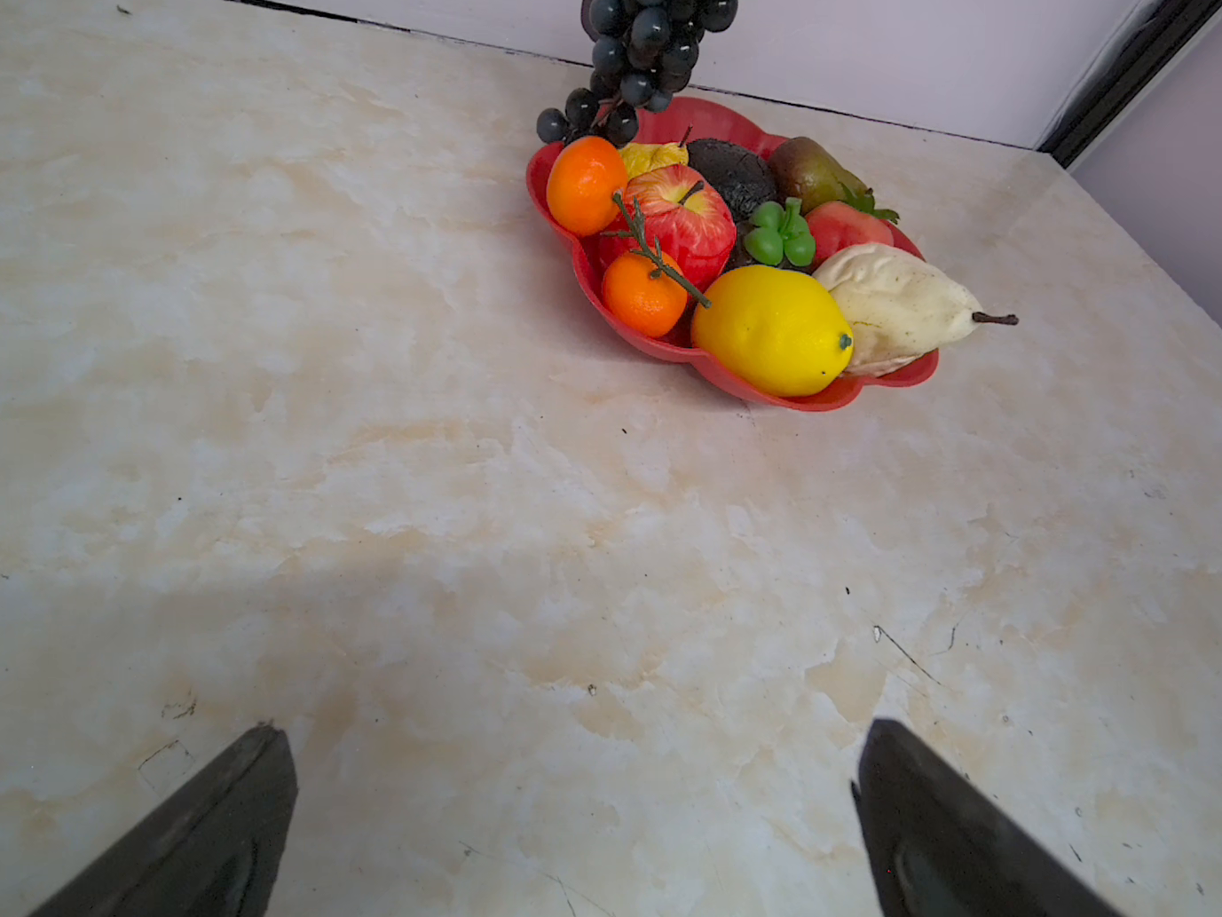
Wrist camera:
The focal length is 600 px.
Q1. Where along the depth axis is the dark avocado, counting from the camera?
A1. I'd estimate 37.4 cm.

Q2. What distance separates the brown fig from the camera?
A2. 38.0 cm from the camera.

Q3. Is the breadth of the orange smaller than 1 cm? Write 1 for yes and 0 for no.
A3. 0

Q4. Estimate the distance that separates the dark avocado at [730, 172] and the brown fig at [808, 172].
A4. It comes to 5.1 cm.

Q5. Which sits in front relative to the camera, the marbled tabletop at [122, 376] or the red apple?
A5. The marbled tabletop is nearer the lens.

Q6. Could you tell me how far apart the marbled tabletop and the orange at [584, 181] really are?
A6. Estimated: 21.9 cm.

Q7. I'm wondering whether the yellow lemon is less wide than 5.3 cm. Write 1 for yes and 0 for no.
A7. 0

